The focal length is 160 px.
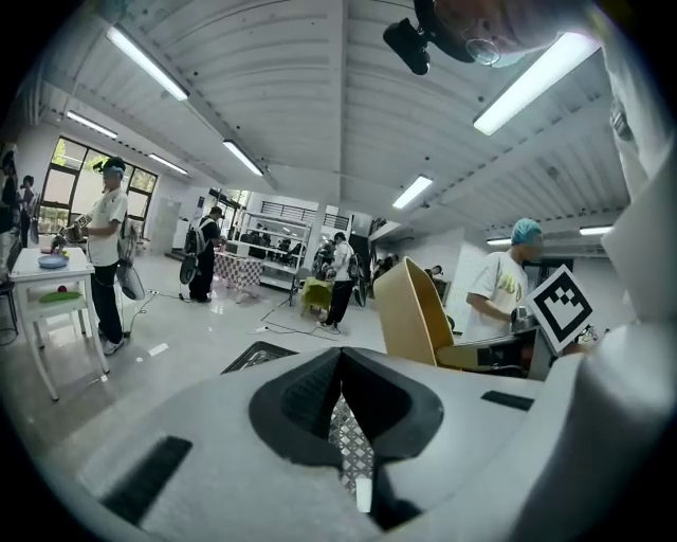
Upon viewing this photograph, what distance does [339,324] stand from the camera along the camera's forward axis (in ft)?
9.30

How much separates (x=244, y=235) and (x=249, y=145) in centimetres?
237.7

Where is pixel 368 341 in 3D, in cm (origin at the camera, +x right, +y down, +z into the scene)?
(47.5, 116.2, 240.9)

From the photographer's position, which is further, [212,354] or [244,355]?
[212,354]

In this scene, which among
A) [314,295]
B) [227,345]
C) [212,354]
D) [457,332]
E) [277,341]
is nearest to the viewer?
[212,354]

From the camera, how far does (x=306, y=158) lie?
2.67 m

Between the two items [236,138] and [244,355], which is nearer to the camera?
[244,355]

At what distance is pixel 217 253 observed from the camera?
2.54 meters

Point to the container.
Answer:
[412,310]

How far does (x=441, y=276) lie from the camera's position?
3980mm

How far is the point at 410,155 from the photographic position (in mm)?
1935

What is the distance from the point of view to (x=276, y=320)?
2373 millimetres

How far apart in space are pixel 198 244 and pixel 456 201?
440.7 cm

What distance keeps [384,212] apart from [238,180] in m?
4.53

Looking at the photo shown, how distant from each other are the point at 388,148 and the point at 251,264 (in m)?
2.96

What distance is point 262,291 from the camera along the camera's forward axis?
11.839 feet

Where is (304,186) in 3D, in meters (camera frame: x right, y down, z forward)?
(-0.962, -2.274, 4.053)

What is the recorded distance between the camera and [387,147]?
6.350 feet
